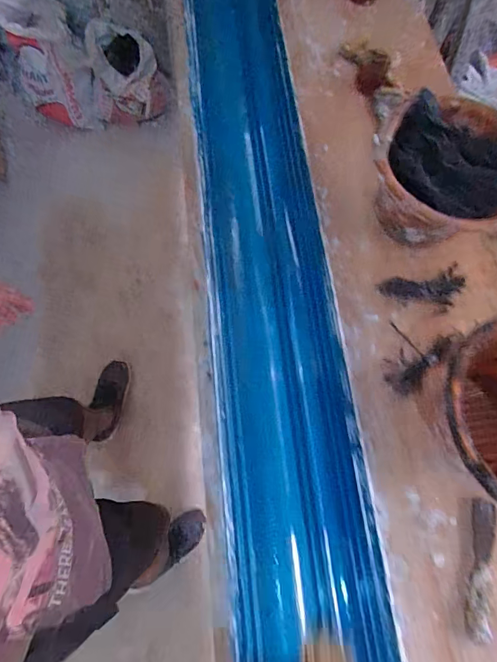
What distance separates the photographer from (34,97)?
1662mm

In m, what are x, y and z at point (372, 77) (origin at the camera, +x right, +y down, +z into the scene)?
(0.260, -0.531, 0.811)

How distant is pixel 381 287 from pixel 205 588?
42.90 inches

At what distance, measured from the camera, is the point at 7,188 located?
1.710 meters

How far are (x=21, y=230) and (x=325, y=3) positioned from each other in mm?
1513

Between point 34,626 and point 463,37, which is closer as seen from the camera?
point 34,626

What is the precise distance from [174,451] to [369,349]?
95.4 cm

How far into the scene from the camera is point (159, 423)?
1.457 m

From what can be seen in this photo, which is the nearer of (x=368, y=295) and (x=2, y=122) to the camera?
(x=368, y=295)

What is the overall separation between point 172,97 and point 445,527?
178.4 centimetres

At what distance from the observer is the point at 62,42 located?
150.3cm

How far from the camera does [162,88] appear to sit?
5.340 feet

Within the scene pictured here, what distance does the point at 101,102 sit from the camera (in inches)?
65.32

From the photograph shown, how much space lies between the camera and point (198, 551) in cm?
134.4

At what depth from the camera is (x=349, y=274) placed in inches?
27.98

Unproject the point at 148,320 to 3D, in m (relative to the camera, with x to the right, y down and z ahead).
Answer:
(-0.396, -0.047, 1.629)

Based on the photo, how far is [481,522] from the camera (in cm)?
59.1

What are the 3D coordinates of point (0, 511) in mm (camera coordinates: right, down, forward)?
(-184, 133, 314)

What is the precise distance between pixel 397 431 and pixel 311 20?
909 mm

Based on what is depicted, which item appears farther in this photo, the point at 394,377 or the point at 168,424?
the point at 168,424

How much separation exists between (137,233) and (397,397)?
4.542ft

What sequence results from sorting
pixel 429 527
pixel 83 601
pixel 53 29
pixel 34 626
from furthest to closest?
pixel 53 29
pixel 429 527
pixel 83 601
pixel 34 626

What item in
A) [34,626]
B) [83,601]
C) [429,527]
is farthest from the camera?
[429,527]
